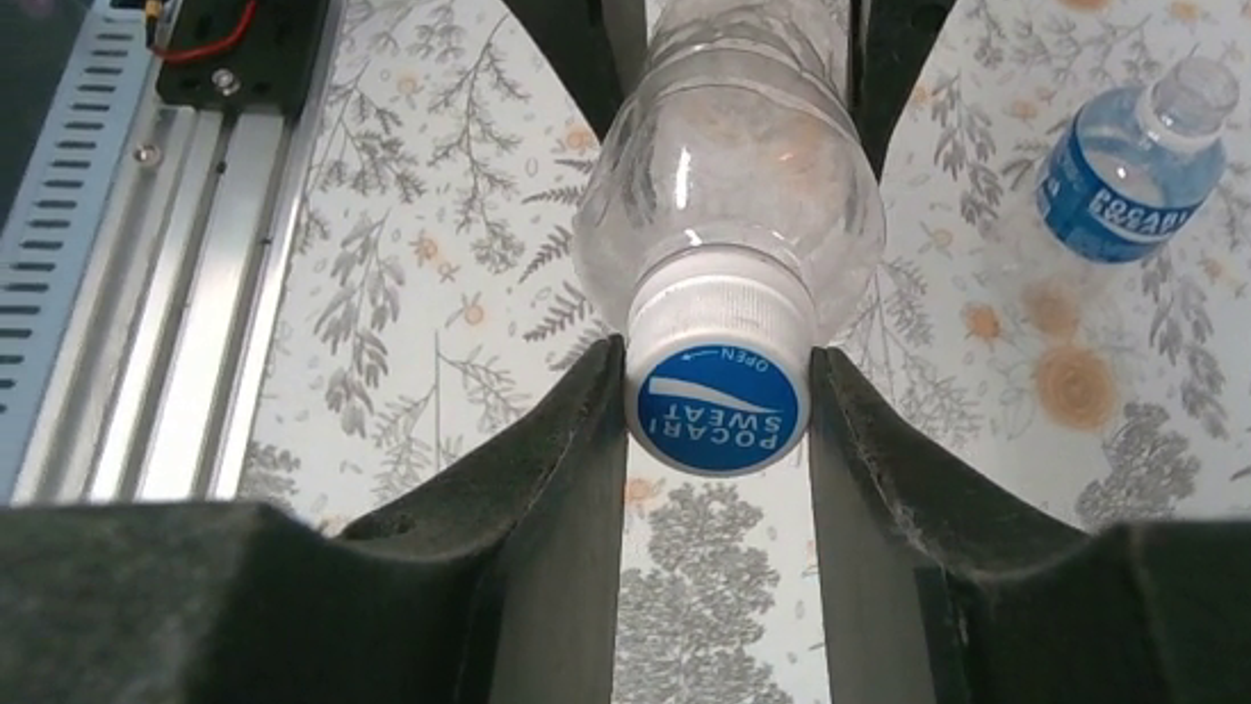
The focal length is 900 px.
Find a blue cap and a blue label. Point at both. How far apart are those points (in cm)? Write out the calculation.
Blue cap: pixel (718, 402), depth ≈ 13.6 cm
Blue label: pixel (1104, 215), depth ≈ 35.8 cm
Offset across the image ≈ 15.5 cm
Depth offset = 35.8 − 13.6 = 22.2 cm
Total distance = √(offset across the image² + depth offset²) = √(15.5² + 22.2²) = 27.1 cm
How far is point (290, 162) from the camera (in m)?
0.446
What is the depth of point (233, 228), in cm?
42.8
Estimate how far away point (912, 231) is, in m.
0.465
